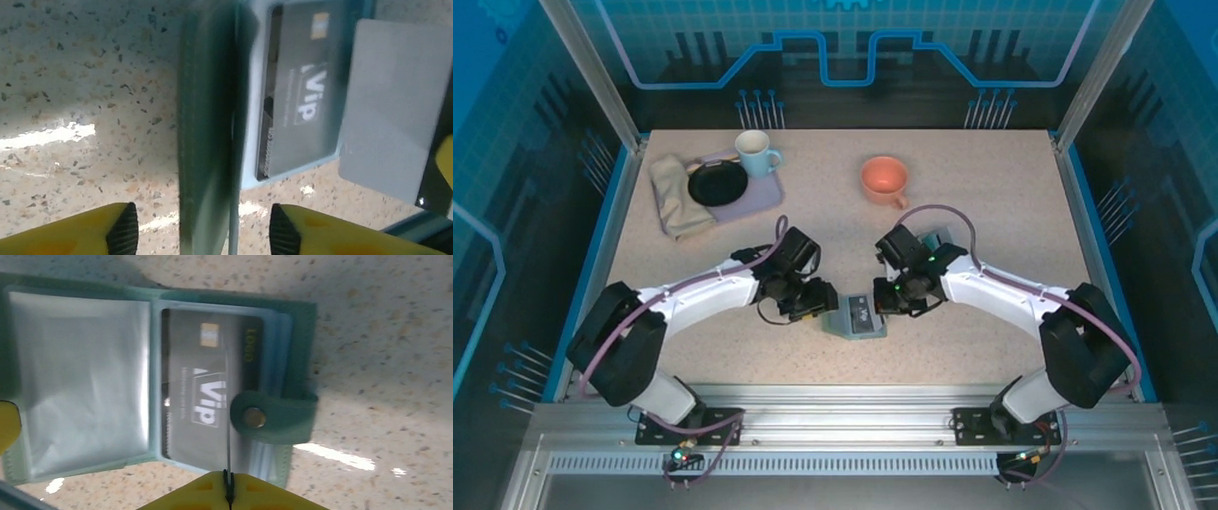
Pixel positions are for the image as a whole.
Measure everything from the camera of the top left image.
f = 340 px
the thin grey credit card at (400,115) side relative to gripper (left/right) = right
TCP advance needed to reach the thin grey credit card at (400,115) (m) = 0.06
